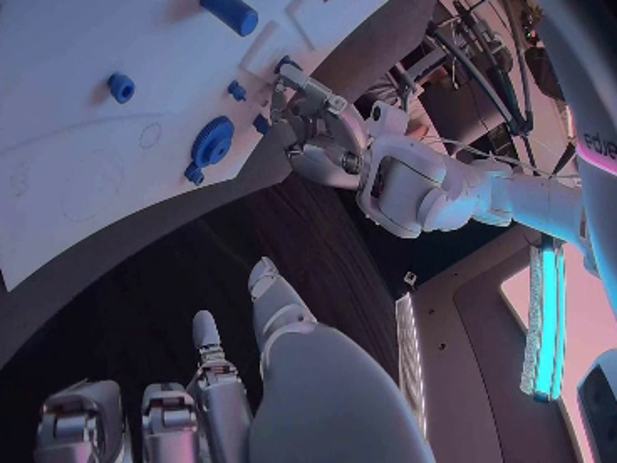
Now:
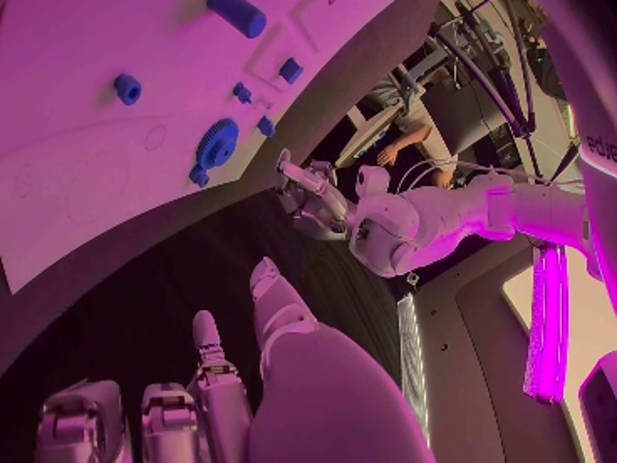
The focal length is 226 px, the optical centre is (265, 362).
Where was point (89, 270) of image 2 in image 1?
[85, 268]
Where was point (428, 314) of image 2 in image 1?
[426, 313]
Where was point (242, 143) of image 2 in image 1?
[237, 141]
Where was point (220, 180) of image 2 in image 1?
[216, 178]
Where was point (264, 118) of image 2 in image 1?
[259, 116]
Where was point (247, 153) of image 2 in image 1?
[243, 151]
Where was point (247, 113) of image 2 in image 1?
[242, 111]
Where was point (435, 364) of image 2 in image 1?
[432, 364]
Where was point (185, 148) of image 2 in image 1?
[180, 146]
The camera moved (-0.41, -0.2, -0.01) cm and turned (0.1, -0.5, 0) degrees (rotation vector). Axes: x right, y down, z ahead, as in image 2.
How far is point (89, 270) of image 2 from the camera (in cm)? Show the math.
Same point in image 1: (85, 268)
Lens distortion: too large to triangulate
Depth ≈ 21.7 cm
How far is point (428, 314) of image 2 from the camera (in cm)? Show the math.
Same point in image 1: (426, 313)
Lens distortion: too large to triangulate
Depth ≈ 220.6 cm
